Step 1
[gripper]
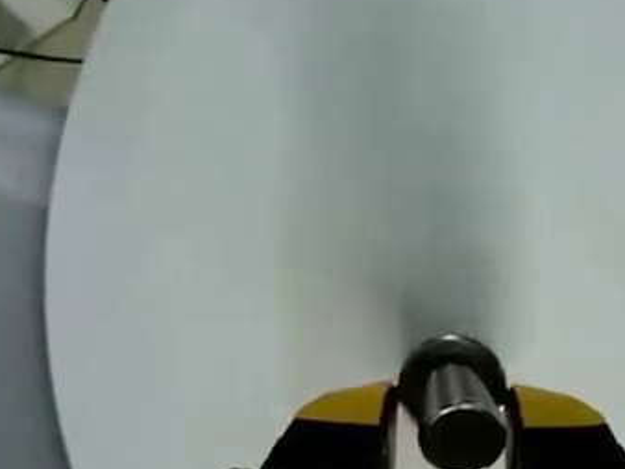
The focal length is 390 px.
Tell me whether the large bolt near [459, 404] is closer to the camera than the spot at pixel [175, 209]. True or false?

true

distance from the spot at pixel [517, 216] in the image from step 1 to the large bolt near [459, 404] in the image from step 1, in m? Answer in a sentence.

The estimated distance from the large bolt near [459, 404] in the image from step 1 to the spot at pixel [517, 216] in the image from step 1 is 0.089 metres.

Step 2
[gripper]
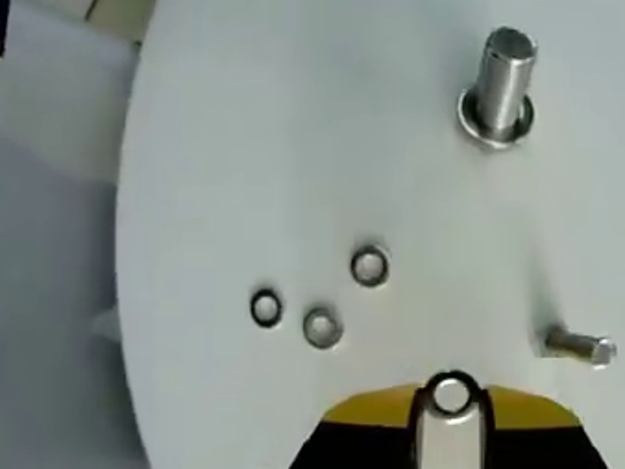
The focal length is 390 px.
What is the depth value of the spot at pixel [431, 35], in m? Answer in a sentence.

The camera is separated from the spot at pixel [431, 35] by 0.194 metres.

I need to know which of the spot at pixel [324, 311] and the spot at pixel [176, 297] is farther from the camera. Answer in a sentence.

Measured from the camera, the farther of the spot at pixel [324, 311] and the spot at pixel [176, 297] is the spot at pixel [176, 297].

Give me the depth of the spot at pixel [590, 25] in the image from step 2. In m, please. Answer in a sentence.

From the lens, the spot at pixel [590, 25] in the image from step 2 is about 0.164 metres away.

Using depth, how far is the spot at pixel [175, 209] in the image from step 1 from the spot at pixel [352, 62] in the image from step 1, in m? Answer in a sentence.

The estimated distance from the spot at pixel [352, 62] in the image from step 1 to the spot at pixel [175, 209] in the image from step 1 is 0.106 metres.

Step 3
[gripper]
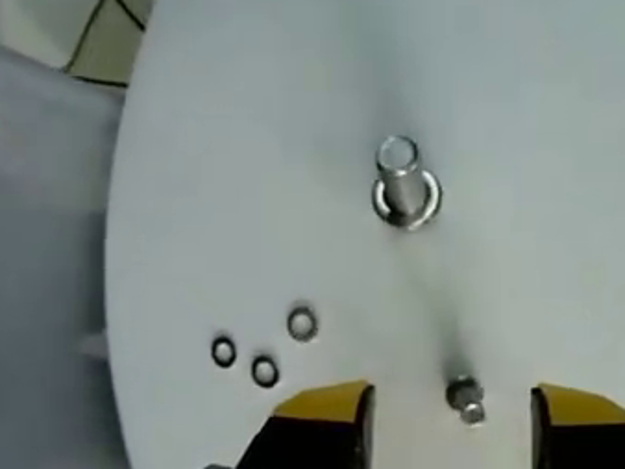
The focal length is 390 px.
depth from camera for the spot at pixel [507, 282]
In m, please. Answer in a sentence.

The spot at pixel [507, 282] is at a depth of 0.186 metres.

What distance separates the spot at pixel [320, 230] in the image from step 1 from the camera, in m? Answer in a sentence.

The camera sees the spot at pixel [320, 230] in the image from step 1 at a depth of 0.156 metres.

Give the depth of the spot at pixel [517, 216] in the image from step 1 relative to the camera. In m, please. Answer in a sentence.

From the look of it, the spot at pixel [517, 216] in the image from step 1 is 0.134 metres from the camera.

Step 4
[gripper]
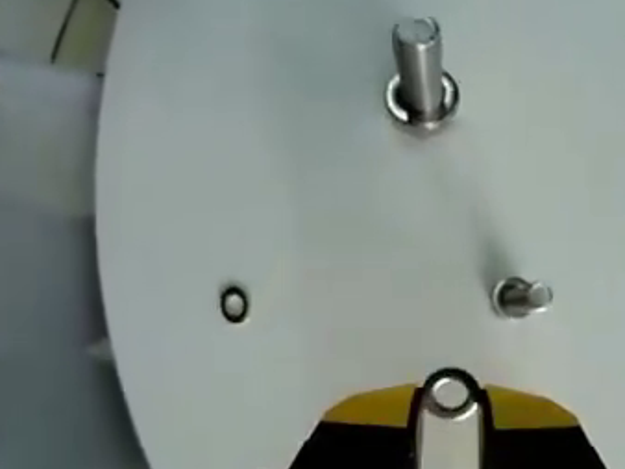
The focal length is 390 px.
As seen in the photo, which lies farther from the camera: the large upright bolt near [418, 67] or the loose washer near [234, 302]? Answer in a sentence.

Measured from the camera, the farther of the large upright bolt near [418, 67] and the loose washer near [234, 302] is the loose washer.

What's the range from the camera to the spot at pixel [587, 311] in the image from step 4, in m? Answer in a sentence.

In camera coordinates, the spot at pixel [587, 311] in the image from step 4 has a depth of 0.147 metres.

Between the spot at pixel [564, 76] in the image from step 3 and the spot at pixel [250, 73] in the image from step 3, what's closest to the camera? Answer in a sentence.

Measured from the camera, the closer of the spot at pixel [564, 76] in the image from step 3 and the spot at pixel [250, 73] in the image from step 3 is the spot at pixel [564, 76] in the image from step 3.

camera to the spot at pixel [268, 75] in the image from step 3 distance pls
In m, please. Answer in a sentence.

The distance between the lens and the spot at pixel [268, 75] in the image from step 3 is 0.271 metres.

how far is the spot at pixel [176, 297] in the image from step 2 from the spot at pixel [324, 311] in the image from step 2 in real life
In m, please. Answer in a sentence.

The straight-line distance between the spot at pixel [324, 311] in the image from step 2 and the spot at pixel [176, 297] in the image from step 2 is 0.088 metres.

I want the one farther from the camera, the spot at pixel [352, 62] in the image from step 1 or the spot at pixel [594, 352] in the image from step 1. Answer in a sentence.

When the spot at pixel [352, 62] in the image from step 1 and the spot at pixel [594, 352] in the image from step 1 are compared by camera distance, the farther is the spot at pixel [352, 62] in the image from step 1.

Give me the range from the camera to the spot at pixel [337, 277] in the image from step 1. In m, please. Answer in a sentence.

The spot at pixel [337, 277] in the image from step 1 lies at roughly 0.151 metres from the camera.

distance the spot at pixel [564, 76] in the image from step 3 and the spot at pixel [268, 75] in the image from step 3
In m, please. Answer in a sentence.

The spot at pixel [564, 76] in the image from step 3 and the spot at pixel [268, 75] in the image from step 3 sit about 0.207 metres from each other.

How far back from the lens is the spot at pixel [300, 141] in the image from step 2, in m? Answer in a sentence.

The spot at pixel [300, 141] in the image from step 2 sits 0.204 metres from the camera.

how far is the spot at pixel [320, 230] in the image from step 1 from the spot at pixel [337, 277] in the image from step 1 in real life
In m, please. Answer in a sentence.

A string stretched from the spot at pixel [337, 277] in the image from step 1 to the spot at pixel [320, 230] in the image from step 1 would measure 0.019 metres.

